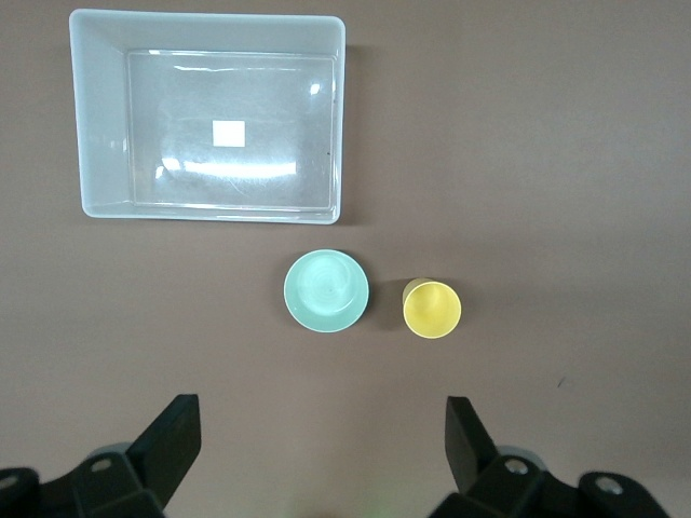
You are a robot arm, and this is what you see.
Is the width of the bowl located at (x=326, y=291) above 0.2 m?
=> No
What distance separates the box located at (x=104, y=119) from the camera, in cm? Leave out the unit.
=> 54.1
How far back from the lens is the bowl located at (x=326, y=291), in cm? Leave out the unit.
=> 63.0
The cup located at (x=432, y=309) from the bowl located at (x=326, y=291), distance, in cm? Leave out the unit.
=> 15.8
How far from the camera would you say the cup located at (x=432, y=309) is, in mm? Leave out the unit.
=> 606
